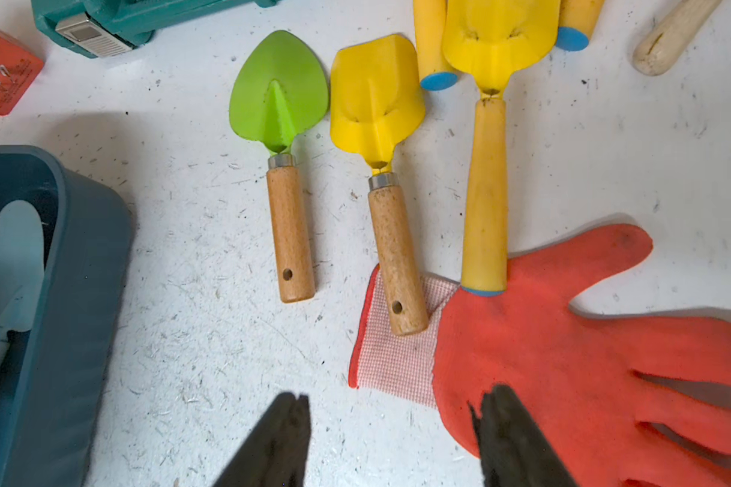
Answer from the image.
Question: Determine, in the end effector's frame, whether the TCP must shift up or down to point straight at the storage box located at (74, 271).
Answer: down

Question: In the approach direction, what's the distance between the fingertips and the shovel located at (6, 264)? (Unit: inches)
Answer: ~7.3 in

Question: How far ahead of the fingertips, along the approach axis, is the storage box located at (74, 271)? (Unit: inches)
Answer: ~5.4 in

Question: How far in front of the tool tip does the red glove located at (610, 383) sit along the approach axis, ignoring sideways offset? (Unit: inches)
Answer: ~3.1 in

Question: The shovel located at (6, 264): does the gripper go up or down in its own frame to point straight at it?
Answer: down

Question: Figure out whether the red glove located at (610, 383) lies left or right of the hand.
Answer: right

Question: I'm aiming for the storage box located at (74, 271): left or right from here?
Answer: left

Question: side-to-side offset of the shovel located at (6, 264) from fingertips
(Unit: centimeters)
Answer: left 29.3 cm

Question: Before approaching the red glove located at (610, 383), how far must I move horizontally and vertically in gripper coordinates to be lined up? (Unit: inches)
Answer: right 4.4 in, down 3.4 in

